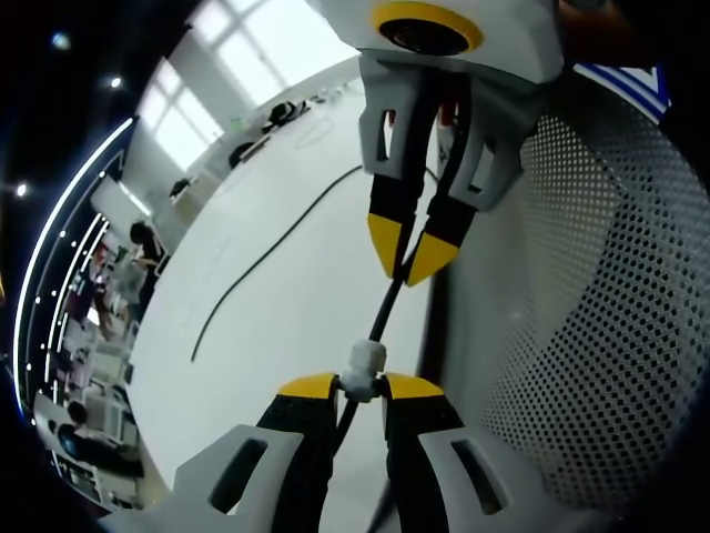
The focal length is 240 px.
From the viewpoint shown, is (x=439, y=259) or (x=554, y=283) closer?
(x=439, y=259)

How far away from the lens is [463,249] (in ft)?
0.912

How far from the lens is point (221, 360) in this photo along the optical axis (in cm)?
35.6

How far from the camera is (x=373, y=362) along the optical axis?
108mm

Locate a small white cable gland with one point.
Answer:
[363, 368]

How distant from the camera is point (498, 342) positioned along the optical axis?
0.201 m

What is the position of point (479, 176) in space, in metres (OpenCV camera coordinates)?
(0.054, -0.041, 0.090)

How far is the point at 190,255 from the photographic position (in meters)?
0.727

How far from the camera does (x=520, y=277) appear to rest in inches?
8.75

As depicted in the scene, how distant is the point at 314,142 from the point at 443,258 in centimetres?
79.1

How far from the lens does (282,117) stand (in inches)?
47.96

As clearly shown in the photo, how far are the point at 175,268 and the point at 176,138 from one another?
117.26 inches

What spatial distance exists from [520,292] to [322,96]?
1511 mm

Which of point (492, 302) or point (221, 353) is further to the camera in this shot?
point (221, 353)

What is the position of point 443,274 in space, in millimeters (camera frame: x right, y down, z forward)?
(102, 8, 273)

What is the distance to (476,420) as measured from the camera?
6.69 inches

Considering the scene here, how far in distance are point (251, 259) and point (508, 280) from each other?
1.582 feet

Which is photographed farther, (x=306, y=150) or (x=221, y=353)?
(x=306, y=150)
